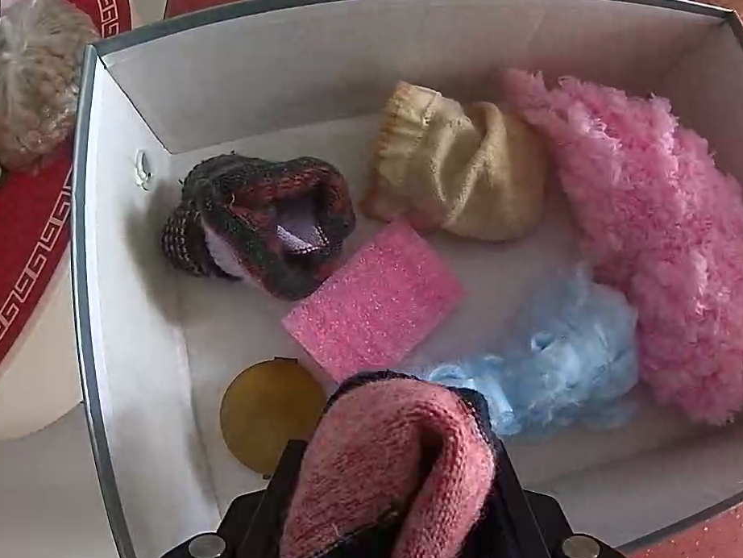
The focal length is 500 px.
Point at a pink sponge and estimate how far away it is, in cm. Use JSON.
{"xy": [366, 318], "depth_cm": 20.5}
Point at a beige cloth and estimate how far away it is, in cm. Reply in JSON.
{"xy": [464, 172], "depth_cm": 19.0}
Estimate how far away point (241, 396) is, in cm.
20.7
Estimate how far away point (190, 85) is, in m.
0.177
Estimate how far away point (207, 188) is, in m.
0.157
